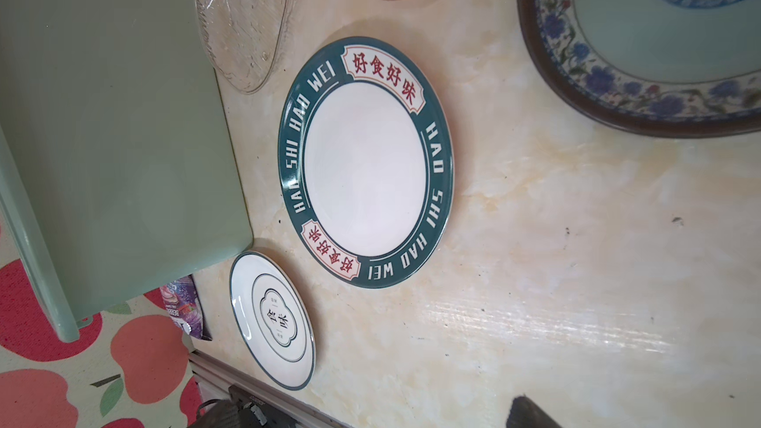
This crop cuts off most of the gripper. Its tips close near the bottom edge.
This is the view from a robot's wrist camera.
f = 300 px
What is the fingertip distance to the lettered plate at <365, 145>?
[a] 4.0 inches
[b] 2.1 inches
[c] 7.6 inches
c
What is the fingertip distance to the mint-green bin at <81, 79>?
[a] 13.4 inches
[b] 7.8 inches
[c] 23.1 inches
a
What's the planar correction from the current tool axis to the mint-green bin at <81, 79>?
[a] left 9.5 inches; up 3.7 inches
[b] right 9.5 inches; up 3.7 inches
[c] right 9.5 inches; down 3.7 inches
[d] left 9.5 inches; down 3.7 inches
a
